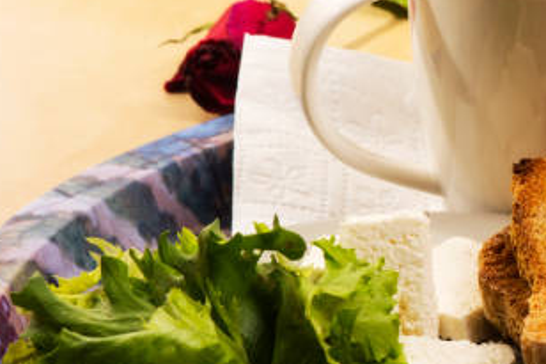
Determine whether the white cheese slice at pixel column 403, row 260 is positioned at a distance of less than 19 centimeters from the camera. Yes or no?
No.
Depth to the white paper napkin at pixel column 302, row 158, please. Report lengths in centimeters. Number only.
54.5
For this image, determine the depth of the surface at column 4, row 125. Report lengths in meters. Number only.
0.598
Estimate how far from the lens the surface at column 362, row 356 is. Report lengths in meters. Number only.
0.431
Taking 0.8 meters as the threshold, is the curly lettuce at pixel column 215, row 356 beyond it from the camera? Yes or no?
No.
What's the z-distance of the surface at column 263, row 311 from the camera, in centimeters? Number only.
42.9
